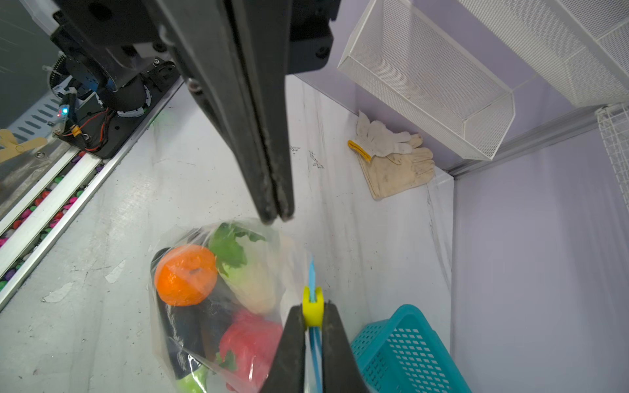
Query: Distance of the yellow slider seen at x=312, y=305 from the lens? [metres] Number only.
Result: 0.085
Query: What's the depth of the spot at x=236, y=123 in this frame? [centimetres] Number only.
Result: 5.9
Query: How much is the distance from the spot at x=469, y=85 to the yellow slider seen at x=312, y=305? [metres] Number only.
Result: 0.540
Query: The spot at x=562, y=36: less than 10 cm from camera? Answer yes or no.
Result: no
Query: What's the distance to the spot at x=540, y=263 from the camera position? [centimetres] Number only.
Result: 42.5
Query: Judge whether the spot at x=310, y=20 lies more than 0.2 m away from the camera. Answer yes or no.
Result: no
